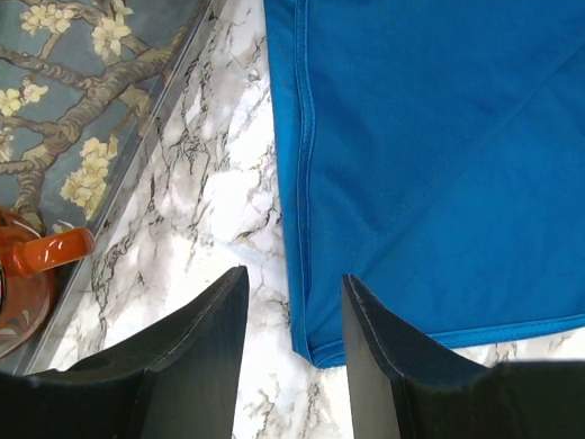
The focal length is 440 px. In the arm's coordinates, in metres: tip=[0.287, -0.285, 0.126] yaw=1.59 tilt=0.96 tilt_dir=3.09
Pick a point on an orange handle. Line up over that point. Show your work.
Orange handle: pixel (34, 257)
Where the gripper would land: (281, 277)
Error right in the image ~ -0.108 m
Error up in the image ~ 0.011 m
Image right, in the arm's axes = (cos(yaw), sin(yaw)) = (cos(1.59), sin(1.59)) = (-0.019, 1.000)
Image up, in the arm's axes = (-sin(yaw), cos(yaw)) = (-1.000, -0.019)
Move = error right * image right + error up * image up = -0.108 * (-0.019, 1.000) + 0.011 * (-1.000, -0.019) = (-0.009, -0.108) m
Goal = tip + move = (0.287, -0.285) + (-0.009, -0.108) = (0.278, -0.393) m
Distance to move = sqrt((-0.009)**2 + (-0.108)**2) = 0.108 m
Lined up before moving (within 0.02 m)? 0.108 >= 0.02, so no
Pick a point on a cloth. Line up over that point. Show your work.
Cloth: pixel (467, 142)
Where the gripper would land: (281, 277)
Error right in the image ~ 0.112 m
Error up in the image ~ 0.081 m
Image right, in the arm's axes = (cos(yaw), sin(yaw)) = (cos(1.59), sin(1.59)) = (-0.019, 1.000)
Image up, in the arm's axes = (-sin(yaw), cos(yaw)) = (-1.000, -0.019)
Move = error right * image right + error up * image up = 0.112 * (-0.019, 1.000) + 0.081 * (-1.000, -0.019) = (-0.083, 0.110) m
Goal = tip + move = (0.287, -0.285) + (-0.083, 0.110) = (0.204, -0.175) m
Distance to move = sqrt((-0.083)**2 + 0.110**2) = 0.138 m
Lined up before moving (within 0.02 m)? 0.138 >= 0.02, so no
